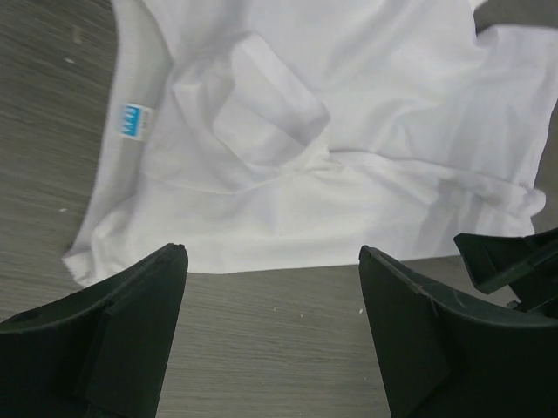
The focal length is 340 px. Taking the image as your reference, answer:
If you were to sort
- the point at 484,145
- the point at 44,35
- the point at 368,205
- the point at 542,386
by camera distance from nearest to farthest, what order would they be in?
the point at 542,386 < the point at 44,35 < the point at 368,205 < the point at 484,145

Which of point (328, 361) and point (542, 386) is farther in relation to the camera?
point (328, 361)

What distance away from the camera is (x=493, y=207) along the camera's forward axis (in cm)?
46.7

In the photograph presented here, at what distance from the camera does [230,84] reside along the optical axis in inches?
10.61

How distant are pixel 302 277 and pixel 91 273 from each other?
0.188m

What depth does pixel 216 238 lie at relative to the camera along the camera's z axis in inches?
11.66

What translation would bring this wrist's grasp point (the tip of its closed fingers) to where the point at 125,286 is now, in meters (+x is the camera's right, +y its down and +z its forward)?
(-0.039, 0.003, -0.055)

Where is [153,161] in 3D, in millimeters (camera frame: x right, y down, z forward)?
(-95, -37, 257)

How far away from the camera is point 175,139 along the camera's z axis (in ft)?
0.847

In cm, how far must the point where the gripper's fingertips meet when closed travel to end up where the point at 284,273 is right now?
19.2

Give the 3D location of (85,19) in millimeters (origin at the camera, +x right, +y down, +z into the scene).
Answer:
(-129, -127, 224)

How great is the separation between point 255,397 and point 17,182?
11.35 inches

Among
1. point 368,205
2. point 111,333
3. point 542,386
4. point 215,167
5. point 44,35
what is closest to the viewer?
point 542,386

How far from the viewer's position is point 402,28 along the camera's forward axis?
0.981 ft

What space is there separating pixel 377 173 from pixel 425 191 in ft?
0.260

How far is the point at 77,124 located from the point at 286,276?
21.8cm

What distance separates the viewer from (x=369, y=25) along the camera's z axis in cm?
28.8

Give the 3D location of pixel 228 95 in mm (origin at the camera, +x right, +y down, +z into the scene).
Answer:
(-40, -92, 271)

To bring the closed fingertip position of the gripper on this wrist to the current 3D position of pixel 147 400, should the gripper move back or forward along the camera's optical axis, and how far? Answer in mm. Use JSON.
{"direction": "back", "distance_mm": 46}

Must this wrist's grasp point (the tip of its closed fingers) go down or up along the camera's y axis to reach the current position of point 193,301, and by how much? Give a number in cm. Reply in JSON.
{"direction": "down", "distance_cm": 6.2}

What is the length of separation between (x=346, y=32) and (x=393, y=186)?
168mm

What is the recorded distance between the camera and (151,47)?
0.802 feet

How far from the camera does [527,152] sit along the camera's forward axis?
47.6cm

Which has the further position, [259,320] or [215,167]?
[259,320]

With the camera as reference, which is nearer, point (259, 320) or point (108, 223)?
point (108, 223)

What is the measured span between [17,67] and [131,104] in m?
0.068

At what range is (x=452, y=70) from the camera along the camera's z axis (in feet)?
1.089
